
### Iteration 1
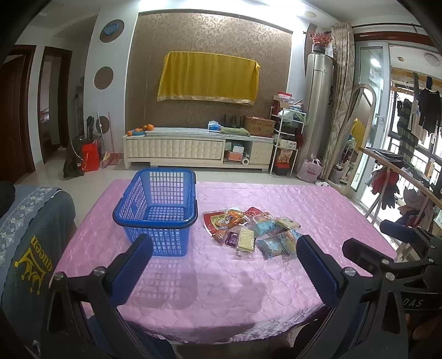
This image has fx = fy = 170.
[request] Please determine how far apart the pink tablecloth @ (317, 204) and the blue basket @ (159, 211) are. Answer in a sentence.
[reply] I get 0.65 meters.

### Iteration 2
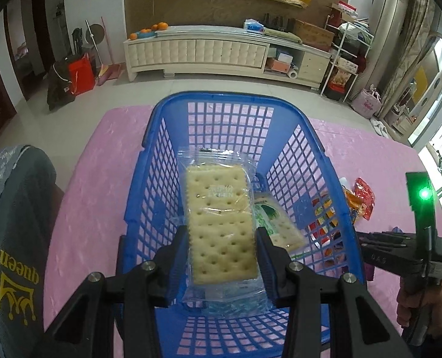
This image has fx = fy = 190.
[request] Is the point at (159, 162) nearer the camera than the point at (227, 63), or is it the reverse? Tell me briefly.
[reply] The point at (159, 162).
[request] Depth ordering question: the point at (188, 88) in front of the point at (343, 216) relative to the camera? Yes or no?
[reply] No.
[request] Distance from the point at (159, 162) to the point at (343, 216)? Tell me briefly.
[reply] Approximately 0.19 meters.

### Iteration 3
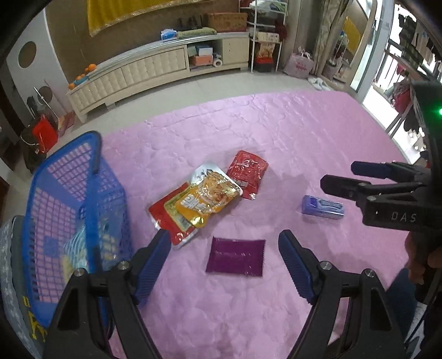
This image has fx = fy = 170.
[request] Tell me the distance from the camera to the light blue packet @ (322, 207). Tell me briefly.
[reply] 0.24 meters from the camera.
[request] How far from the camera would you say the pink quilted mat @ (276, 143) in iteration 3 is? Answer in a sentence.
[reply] The camera is 0.33 meters from the pink quilted mat @ (276, 143) in iteration 3.
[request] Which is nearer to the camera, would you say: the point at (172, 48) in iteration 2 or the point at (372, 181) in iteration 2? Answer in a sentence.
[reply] It's the point at (372, 181) in iteration 2.

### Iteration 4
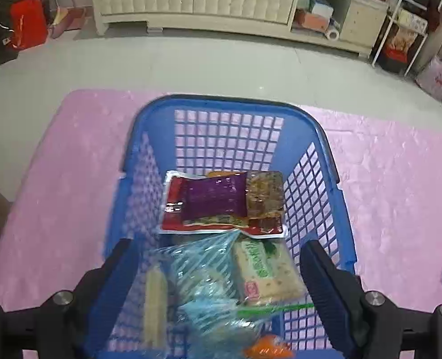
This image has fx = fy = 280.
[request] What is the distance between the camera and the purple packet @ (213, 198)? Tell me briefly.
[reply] About 0.31 meters.
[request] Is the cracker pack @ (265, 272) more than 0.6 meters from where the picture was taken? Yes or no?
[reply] No.
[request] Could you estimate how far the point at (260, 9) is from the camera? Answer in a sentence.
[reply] It's 1.30 meters away.

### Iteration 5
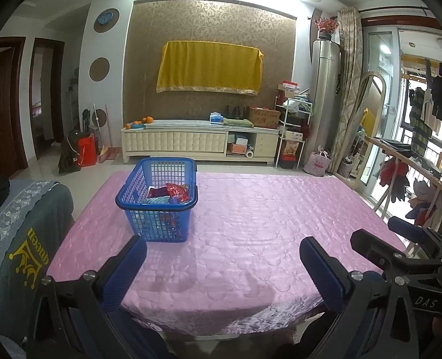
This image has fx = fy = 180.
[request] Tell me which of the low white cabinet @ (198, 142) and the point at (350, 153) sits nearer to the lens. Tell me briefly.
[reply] Should be the low white cabinet @ (198, 142).
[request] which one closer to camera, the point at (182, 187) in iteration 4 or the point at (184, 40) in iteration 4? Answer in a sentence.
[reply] That would be the point at (182, 187) in iteration 4.
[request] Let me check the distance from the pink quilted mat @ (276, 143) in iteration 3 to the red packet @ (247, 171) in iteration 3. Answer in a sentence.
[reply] It comes to 0.10 meters.
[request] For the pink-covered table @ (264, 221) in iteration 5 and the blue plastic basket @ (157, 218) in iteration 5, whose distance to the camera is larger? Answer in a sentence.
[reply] The pink-covered table is the farther one.
